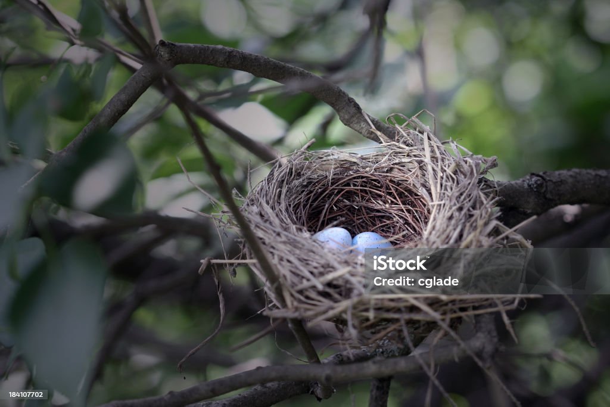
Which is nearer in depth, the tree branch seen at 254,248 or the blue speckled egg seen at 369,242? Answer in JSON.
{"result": "tree branch"}
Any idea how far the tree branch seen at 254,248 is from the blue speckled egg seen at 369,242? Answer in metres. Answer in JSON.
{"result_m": 0.174}
